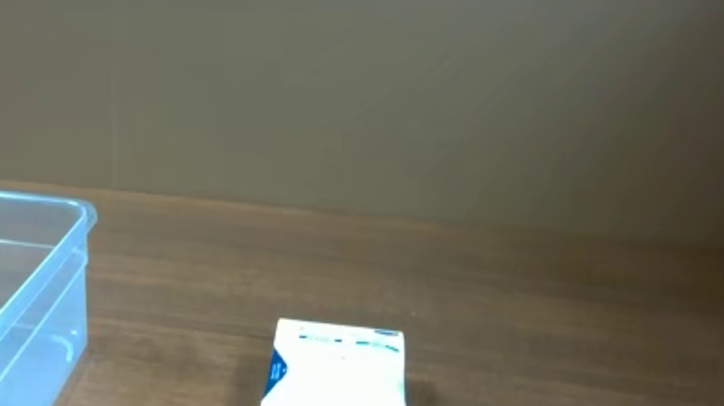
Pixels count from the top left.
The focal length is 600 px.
**Out of the spot at 76,10 and the spot at 388,383, which is closer in?**
The spot at 388,383.

**Estimate the distance between the camera and the spot at 669,364.**
~18.3 inches.

**Give me the direct distance from the spot at 287,57 to the spot at 361,294.**
~9.7 inches.

**the depth at the spot at 452,107?**
~24.2 inches.

